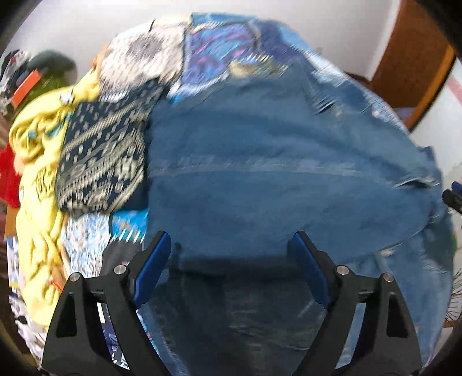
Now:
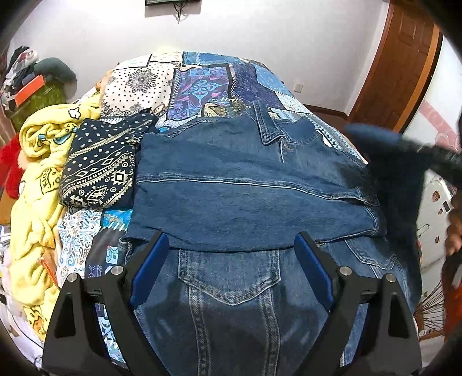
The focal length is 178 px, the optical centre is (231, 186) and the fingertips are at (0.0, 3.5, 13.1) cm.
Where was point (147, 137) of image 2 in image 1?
[157, 110]
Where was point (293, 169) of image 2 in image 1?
[354, 147]
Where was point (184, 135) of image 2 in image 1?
[209, 103]
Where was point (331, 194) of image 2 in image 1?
[396, 179]
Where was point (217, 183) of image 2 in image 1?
[266, 170]
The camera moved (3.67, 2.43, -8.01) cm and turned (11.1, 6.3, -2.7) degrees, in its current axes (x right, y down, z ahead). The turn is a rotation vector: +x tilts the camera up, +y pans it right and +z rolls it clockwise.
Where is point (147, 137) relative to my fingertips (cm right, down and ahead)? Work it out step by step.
Match in image 1: (157, 110)
Lens distortion: too large to triangulate
Depth: about 28.7 cm
Right of the camera: about -15.3 cm
Down from the camera: about -8.9 cm
Offset = (right, down, depth) - fingertips = (-15.3, -8.9, 28.7) - (0.0, 3.5, 13.1) = (-15.3, -12.4, 15.6) cm
Would the fingertips close on that exact spot? no
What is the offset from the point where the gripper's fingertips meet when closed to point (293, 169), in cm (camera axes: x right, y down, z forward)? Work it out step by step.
Match in image 1: (354, 147)
Lens distortion: too large to triangulate
Depth: about 30.5 cm
Right of the camera: about 11.2 cm
Down from the camera: about -3.2 cm
Offset = (right, down, depth) - fingertips = (11.2, -3.2, 30.5) - (0.0, 3.5, 13.1) = (11.2, -6.7, 17.4) cm
Would the fingertips close on that exact spot? no
